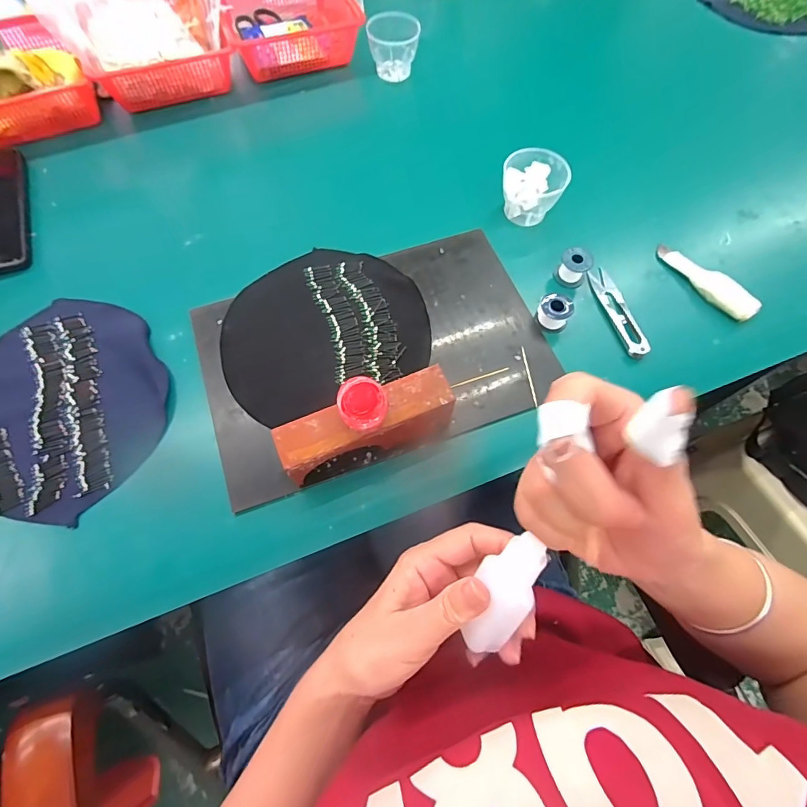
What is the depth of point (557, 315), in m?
0.38
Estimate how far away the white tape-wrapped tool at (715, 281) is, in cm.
42.2
